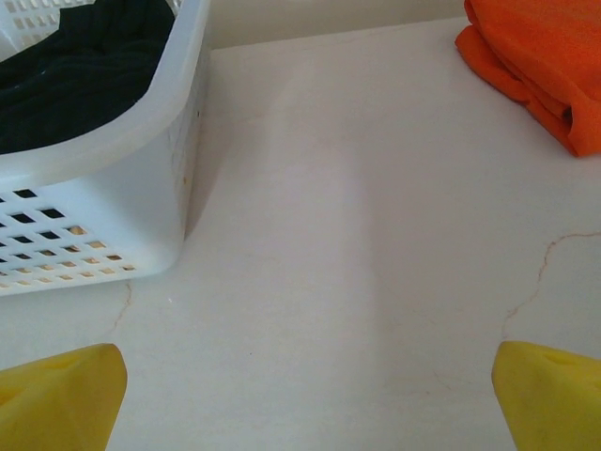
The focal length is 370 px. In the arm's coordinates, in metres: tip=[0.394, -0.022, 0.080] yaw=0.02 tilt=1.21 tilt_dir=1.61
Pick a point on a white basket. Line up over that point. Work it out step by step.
White basket: at (95, 202)
Going straight down, the gripper lands at: (320, 433)
Error right in the image ≈ -0.068 m
Error up in the image ≈ 0.049 m
Image right, in the arm's axes = (cos(yaw), sin(yaw)) = (cos(0.02), sin(0.02)) = (1.000, 0.020)
Image up, in the arm's axes = (-sin(yaw), cos(yaw)) = (-0.020, 1.000)
Move = error right · image right + error up · image up = -0.068 · (1.000, 0.020) + 0.049 · (-0.020, 1.000) = (-0.069, 0.048) m
New position = tip + move = (0.394, -0.022) + (-0.069, 0.048) = (0.325, 0.026) m
Length of the move = √((-0.069)² + 0.048²) = 0.084 m
Lined up before moving (within 0.02 m)? 0.084 ≥ 0.02, so no
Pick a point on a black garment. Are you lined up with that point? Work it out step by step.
Black garment: at (69, 84)
Going straight down, the gripper lands at: (320, 433)
Error right in the image ≈ -0.125 m
Error up in the image ≈ 0.152 m
Image right, in the arm's axes = (cos(yaw), sin(yaw)) = (cos(0.02), sin(0.02)) = (1.000, 0.020)
Image up, in the arm's axes = (-sin(yaw), cos(yaw)) = (-0.020, 1.000)
Move = error right · image right + error up · image up = -0.125 · (1.000, 0.020) + 0.152 · (-0.020, 1.000) = (-0.128, 0.149) m
New position = tip + move = (0.394, -0.022) + (-0.128, 0.149) = (0.266, 0.127) m
Length of the move = √((-0.128)² + 0.149²) = 0.196 m
Lined up (within 0.02 m)? 0.196 ≥ 0.02, so no
